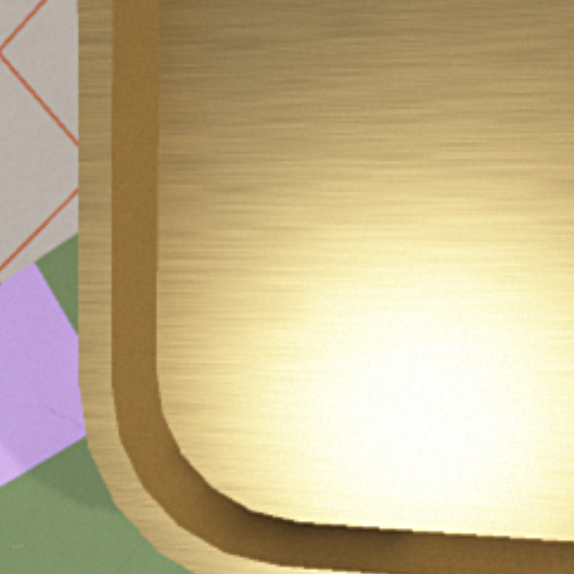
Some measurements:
Prompt: Tell me the distance between the camera and the tray near (x=458, y=179). Answer in a sentence.
Response: Judging by eye, the tray near (x=458, y=179) is 17.4 cm from the camera.

Prompt: Is pixel (x=212, y=439) nearer than 11 cm to the camera or not? (yes/no)
Response: No.

Prompt: What's the depth of pixel (x=380, y=58) in this frame? Answer in a sentence.
Response: From the lens, pixel (x=380, y=58) is about 17.5 cm away.

Prompt: Report the point-to-point distance between pixel (x=281, y=328) and the tray near (x=458, y=179). Answer in a sentence.
Response: Between pixel (x=281, y=328) and the tray near (x=458, y=179), the distance is 4.0 cm.

Prompt: How far from the camera would you say pixel (x=281, y=328) is? Answer in a sentence.
Response: Pixel (x=281, y=328) sits 17.8 cm from the camera.

Prompt: Can you tell how far pixel (x=421, y=288) is from the camera? Answer in a sentence.
Response: In camera coordinates, pixel (x=421, y=288) has a depth of 17.5 cm.

Prompt: Kindly provide the distance between pixel (x=254, y=266) and pixel (x=41, y=190). Tell me briefly.
Response: Straight-line distance, pixel (x=254, y=266) to pixel (x=41, y=190): 4.5 cm.

